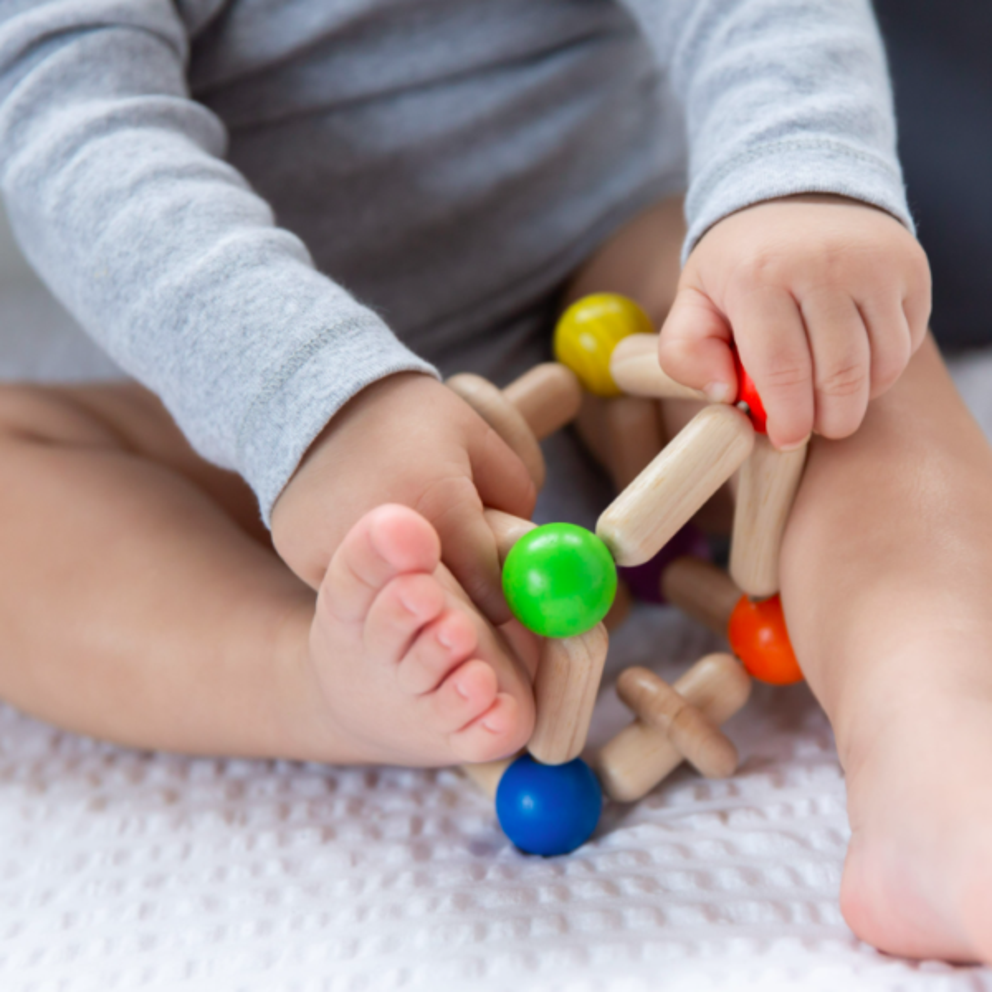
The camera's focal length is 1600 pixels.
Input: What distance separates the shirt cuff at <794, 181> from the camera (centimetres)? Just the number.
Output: 32.1
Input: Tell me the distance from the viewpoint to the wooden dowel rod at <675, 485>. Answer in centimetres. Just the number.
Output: 29.7
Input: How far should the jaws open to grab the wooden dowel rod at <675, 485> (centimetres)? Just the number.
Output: 1.2
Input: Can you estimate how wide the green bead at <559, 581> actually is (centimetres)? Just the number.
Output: 2.0
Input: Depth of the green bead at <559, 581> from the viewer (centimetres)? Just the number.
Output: 28.0
